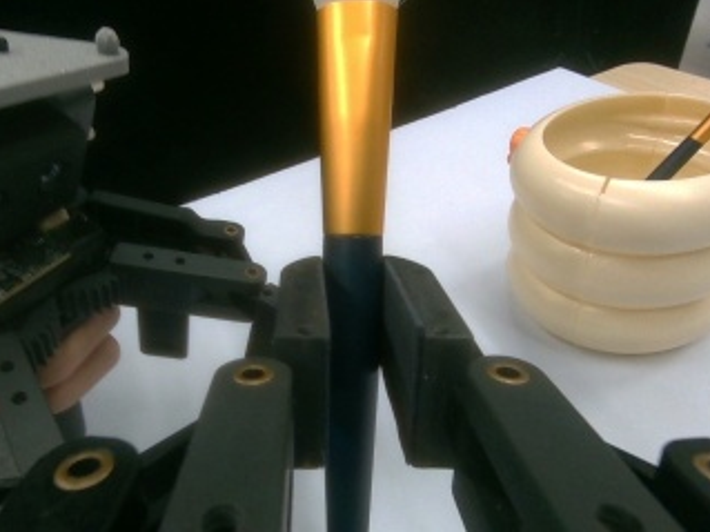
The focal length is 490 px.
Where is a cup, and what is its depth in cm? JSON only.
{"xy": [633, 248], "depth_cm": 19.5}
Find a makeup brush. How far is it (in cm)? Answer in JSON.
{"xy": [708, 127], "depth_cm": 20.8}
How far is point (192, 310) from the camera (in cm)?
15.4
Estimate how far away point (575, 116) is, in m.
0.243
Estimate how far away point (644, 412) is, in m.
0.217
